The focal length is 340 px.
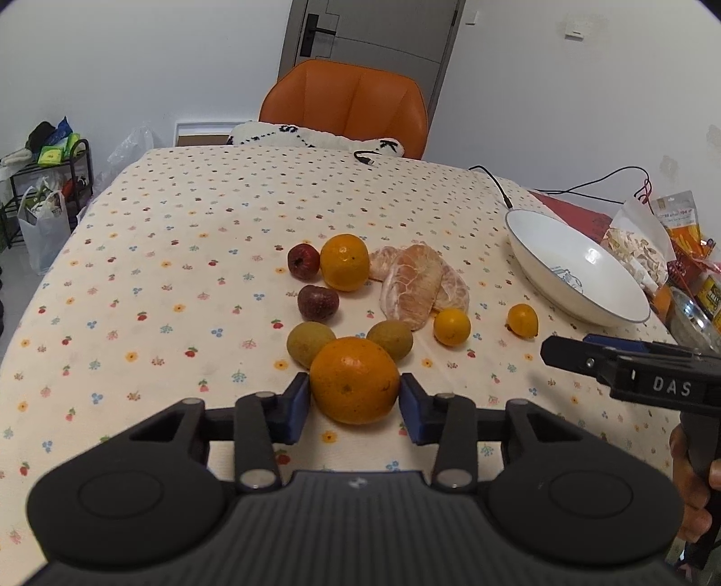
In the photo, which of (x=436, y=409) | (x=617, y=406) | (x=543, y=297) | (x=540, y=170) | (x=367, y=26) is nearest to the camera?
(x=436, y=409)

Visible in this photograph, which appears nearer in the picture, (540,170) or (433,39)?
(540,170)

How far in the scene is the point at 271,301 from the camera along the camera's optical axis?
0.220m

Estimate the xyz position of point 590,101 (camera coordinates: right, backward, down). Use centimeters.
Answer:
(80.2, -78.9, -68.7)

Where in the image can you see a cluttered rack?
(49, 171)

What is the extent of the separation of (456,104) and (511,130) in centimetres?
45.3

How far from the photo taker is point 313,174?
41.6 centimetres

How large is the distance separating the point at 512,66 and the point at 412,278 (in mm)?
1463

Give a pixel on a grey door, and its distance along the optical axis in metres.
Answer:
[373,32], 1.288 metres

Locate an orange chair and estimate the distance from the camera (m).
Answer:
[344, 105], 0.873 m

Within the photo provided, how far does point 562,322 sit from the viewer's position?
0.908ft

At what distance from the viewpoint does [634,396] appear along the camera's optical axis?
0.393ft

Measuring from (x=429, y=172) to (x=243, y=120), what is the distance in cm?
133.7

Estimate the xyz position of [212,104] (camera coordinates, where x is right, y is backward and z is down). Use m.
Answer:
(-0.713, -1.334, -0.967)

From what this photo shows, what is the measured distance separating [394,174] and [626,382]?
17.13 inches

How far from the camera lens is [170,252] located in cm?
23.6

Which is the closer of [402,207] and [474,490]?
[474,490]

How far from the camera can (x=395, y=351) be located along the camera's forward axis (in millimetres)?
192

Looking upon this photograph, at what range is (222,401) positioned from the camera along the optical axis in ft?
0.513

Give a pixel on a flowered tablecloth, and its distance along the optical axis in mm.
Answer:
(180, 252), 239 mm

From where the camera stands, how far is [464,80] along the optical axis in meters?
1.393
